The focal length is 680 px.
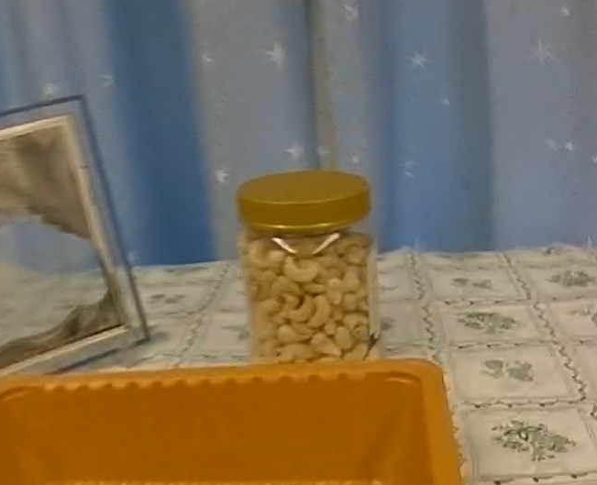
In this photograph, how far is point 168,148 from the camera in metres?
0.791

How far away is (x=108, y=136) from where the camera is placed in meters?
0.776

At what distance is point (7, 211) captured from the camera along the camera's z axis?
1.648 ft

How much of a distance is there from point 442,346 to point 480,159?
0.315 meters

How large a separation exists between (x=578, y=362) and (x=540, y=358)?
0.029 metres

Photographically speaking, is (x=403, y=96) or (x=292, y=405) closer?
(x=292, y=405)

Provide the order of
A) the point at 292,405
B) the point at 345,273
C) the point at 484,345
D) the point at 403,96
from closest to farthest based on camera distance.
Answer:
the point at 292,405
the point at 345,273
the point at 484,345
the point at 403,96

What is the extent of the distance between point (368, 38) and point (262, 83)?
121 mm

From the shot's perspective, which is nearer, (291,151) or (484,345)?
(484,345)

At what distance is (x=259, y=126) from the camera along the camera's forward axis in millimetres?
719

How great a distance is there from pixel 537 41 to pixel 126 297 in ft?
1.641

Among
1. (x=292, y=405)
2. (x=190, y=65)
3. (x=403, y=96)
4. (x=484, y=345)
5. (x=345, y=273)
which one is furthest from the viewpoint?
(x=403, y=96)

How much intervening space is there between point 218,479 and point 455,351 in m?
0.222

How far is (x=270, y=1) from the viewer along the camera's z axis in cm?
67.6

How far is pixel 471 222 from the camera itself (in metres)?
0.780

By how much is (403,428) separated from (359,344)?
0.132 metres

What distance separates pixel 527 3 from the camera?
0.681 m

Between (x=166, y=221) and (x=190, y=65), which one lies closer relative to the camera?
(x=190, y=65)

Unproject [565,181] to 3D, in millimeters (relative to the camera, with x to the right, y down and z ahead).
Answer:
(295, -79, 727)

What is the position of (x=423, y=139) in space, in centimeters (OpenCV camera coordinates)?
(14.2, -12.2, 77.9)

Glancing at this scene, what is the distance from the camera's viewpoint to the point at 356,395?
36.1 cm

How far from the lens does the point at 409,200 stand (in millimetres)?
792

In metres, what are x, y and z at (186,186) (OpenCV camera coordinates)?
(-0.129, -0.068, 0.797)
